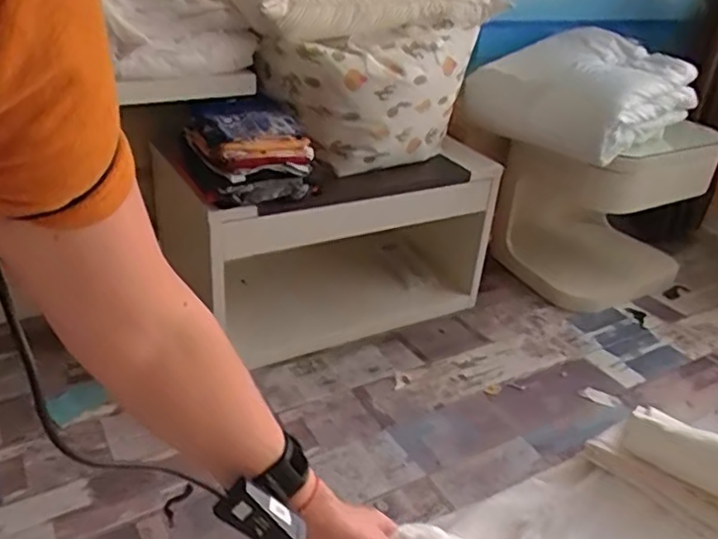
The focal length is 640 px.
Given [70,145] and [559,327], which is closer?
[70,145]

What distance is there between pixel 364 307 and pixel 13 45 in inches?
72.53

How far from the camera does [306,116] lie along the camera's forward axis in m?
1.618

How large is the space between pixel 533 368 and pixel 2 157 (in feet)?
5.338

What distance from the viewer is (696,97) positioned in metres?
1.738

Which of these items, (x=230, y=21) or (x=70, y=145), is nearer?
(x=70, y=145)

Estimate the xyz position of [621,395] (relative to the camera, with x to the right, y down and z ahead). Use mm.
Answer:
(694, 333, 1696)

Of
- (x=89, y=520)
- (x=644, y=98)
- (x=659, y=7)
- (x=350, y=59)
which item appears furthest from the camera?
(x=659, y=7)

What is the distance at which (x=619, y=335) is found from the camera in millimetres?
1895

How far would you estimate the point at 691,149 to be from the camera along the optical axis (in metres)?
1.674

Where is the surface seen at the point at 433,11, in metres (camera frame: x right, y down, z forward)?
(0.194, -0.673, 1.676)

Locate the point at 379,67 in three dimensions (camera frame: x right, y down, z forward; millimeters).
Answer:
(51, -495, 1575)

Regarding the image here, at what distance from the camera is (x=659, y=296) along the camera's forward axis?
2150 millimetres

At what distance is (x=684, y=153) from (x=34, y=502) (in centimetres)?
171.4

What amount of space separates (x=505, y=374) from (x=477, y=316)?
324mm

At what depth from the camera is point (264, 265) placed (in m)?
2.119

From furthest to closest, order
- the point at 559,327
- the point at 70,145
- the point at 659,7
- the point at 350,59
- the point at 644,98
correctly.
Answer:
1. the point at 659,7
2. the point at 559,327
3. the point at 644,98
4. the point at 350,59
5. the point at 70,145

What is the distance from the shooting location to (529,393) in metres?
1.707

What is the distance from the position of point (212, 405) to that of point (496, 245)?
1.887m

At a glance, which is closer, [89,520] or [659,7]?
[89,520]

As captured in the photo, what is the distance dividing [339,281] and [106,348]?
1703 millimetres

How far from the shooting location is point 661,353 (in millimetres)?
1837

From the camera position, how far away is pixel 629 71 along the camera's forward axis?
1.773m
